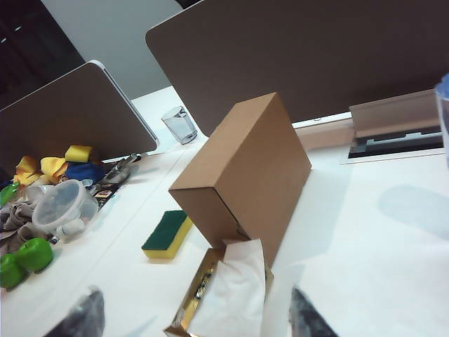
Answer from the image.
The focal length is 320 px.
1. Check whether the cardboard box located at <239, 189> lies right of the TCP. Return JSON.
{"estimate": true}
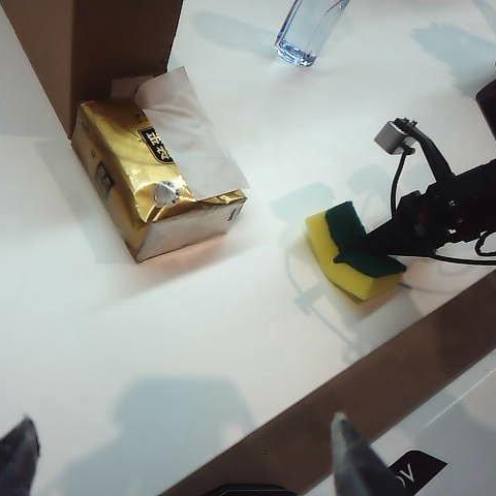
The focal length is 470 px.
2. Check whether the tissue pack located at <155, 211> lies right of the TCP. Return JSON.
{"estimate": false}
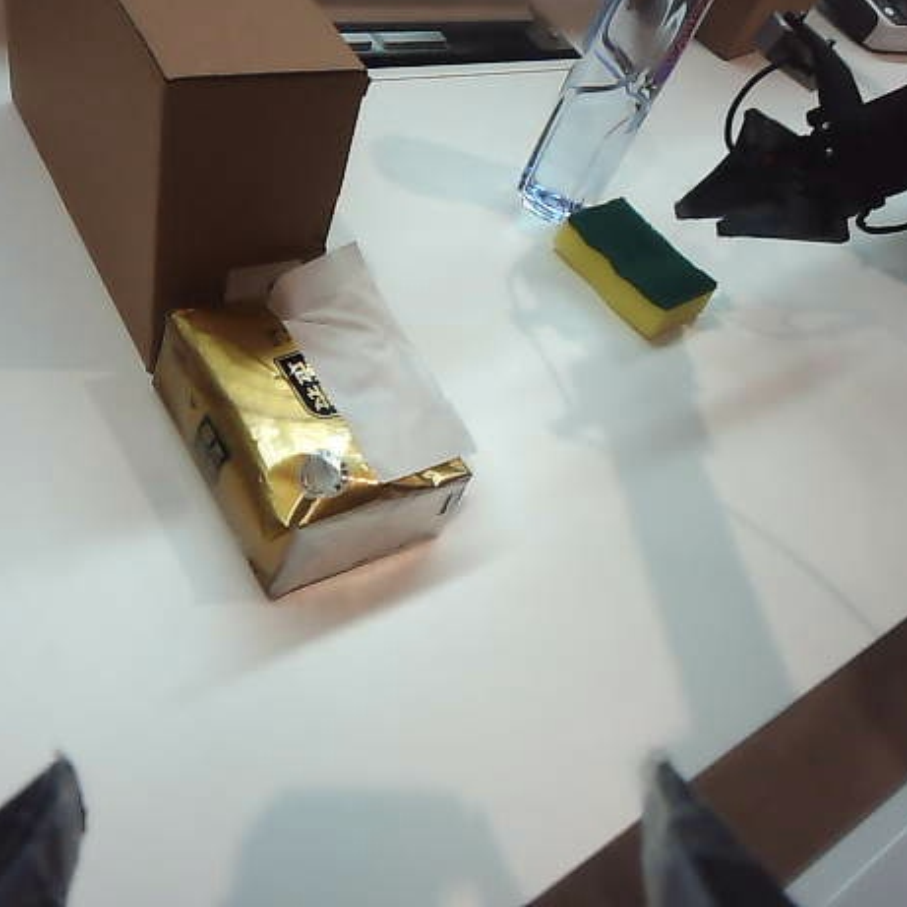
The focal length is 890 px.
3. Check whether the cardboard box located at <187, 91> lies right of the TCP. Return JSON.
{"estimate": false}
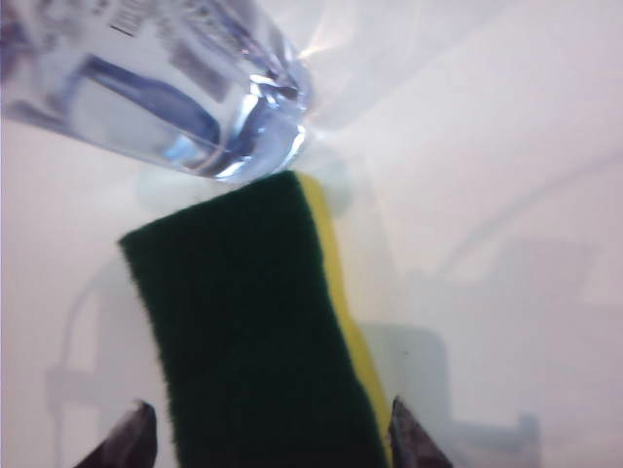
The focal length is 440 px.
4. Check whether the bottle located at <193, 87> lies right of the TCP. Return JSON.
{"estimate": false}
